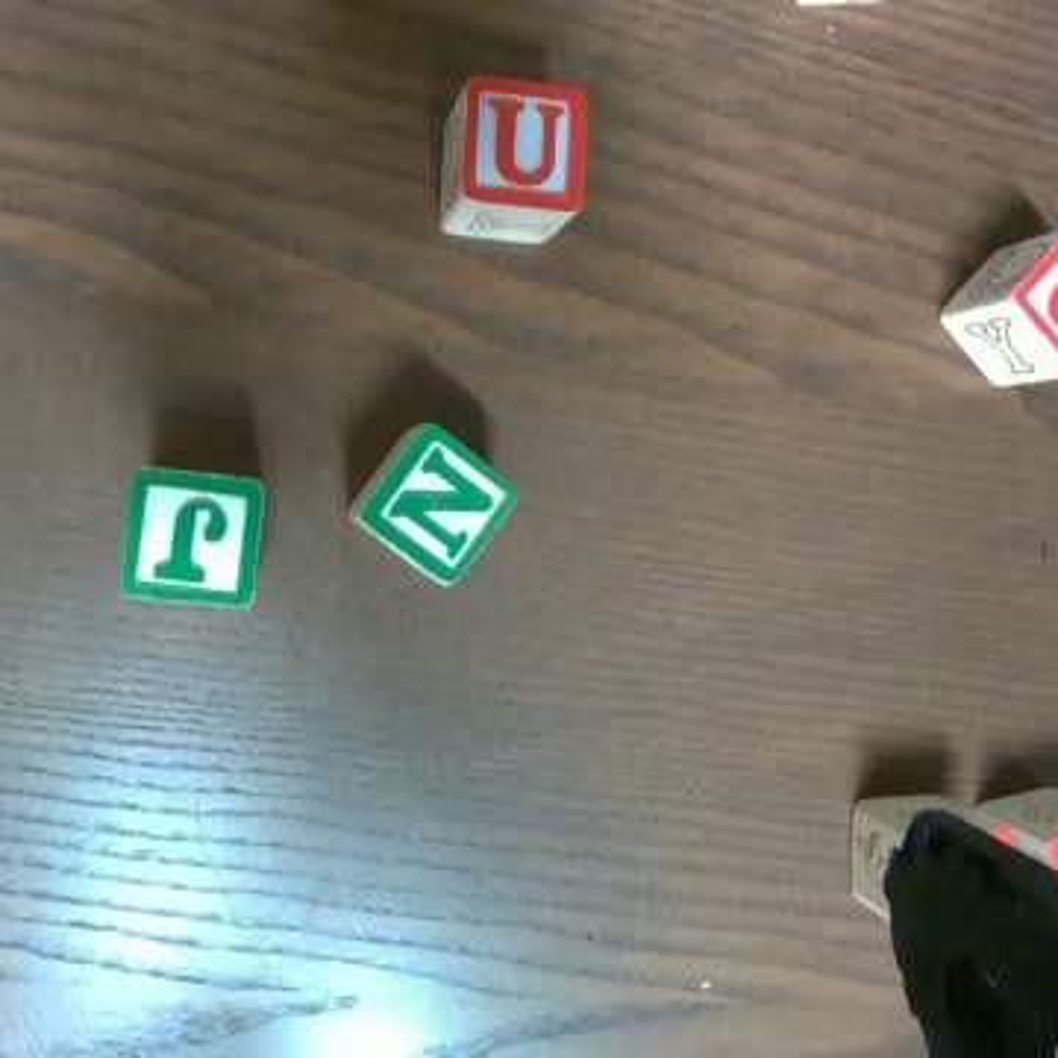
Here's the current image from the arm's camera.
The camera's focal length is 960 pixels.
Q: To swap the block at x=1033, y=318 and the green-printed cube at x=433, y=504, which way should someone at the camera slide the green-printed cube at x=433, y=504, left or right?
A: Right.
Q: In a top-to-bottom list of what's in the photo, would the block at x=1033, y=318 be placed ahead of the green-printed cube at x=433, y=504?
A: Yes.
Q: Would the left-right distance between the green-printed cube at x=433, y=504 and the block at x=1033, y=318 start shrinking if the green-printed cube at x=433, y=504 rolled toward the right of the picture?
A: Yes.
